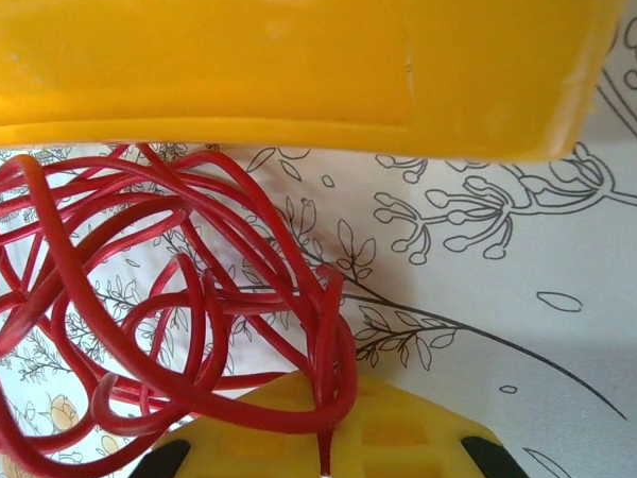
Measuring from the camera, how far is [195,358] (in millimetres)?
96

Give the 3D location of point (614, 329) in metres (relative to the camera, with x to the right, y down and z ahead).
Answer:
(0.049, 0.015, 0.068)

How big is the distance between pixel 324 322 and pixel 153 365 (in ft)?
0.103

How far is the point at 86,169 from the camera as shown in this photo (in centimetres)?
12.0

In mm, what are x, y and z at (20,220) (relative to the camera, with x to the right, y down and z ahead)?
(-105, -7, 144)

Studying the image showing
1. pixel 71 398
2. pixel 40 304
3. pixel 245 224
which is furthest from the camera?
pixel 71 398

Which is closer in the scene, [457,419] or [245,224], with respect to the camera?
[457,419]

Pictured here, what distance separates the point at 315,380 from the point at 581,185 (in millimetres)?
55

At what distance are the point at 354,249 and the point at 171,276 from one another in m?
0.055

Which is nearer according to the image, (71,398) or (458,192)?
(458,192)

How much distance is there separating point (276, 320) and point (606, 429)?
0.222 ft

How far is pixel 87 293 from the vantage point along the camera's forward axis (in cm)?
5.8

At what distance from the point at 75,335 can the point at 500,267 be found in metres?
0.138

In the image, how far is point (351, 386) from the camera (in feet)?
0.244

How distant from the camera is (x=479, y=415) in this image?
0.266 feet

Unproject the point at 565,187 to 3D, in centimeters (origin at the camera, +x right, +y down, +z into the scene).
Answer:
(4.0, -0.8, 6.7)

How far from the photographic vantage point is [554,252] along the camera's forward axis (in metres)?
0.069

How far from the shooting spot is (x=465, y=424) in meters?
0.067

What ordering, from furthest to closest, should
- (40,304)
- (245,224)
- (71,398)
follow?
1. (71,398)
2. (245,224)
3. (40,304)

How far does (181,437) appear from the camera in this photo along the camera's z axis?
6.6 centimetres

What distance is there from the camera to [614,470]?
0.072 meters

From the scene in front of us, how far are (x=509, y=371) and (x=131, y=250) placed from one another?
10.2 cm

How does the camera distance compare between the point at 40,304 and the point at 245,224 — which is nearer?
the point at 40,304
